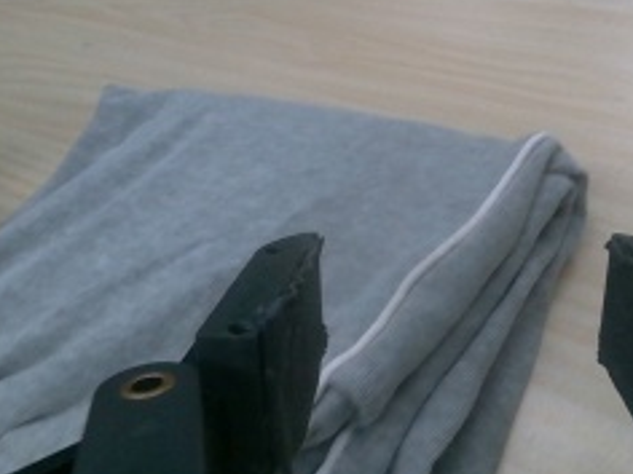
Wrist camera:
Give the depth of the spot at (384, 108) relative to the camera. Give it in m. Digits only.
0.249
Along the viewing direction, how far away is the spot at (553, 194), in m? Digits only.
0.160
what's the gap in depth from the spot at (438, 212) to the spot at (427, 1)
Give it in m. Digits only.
0.122
